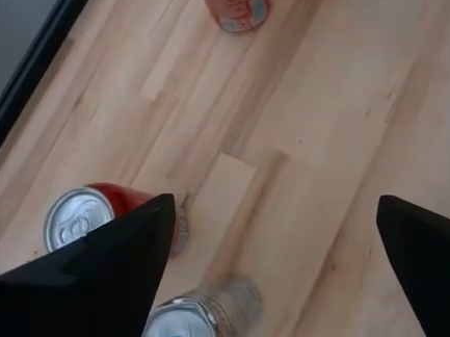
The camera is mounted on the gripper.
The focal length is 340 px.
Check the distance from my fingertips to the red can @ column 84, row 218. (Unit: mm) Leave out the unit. 161
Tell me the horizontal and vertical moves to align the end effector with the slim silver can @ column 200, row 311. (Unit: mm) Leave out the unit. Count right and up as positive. (-38, -92)
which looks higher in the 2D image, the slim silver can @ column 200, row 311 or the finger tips the finger tips
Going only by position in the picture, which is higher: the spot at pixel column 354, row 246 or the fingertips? the fingertips
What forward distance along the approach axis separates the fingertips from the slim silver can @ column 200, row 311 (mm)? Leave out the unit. 49
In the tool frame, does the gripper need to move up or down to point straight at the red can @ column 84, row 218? down
